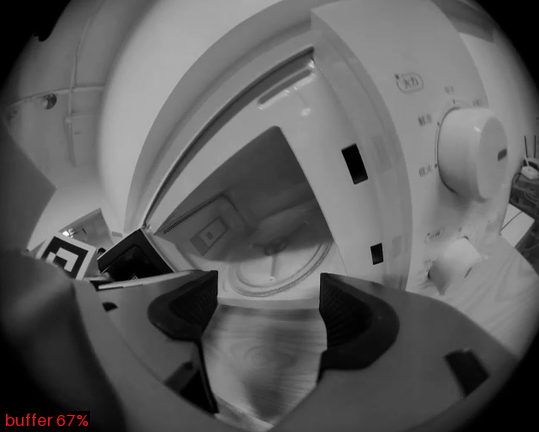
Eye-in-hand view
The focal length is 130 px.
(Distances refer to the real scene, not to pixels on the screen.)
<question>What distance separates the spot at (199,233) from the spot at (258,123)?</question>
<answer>0.32 metres</answer>
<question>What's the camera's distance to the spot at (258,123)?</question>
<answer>0.07 metres</answer>
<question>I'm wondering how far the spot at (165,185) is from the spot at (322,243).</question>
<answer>0.25 metres</answer>
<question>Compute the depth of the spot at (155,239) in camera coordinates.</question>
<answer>0.20 metres</answer>
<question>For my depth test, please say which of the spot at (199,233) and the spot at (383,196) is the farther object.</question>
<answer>The spot at (199,233)</answer>
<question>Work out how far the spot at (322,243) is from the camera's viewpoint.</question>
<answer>0.22 metres</answer>
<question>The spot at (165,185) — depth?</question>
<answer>0.12 metres</answer>
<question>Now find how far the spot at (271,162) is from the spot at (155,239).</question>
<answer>0.33 metres</answer>
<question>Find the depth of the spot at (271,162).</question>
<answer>0.34 metres</answer>
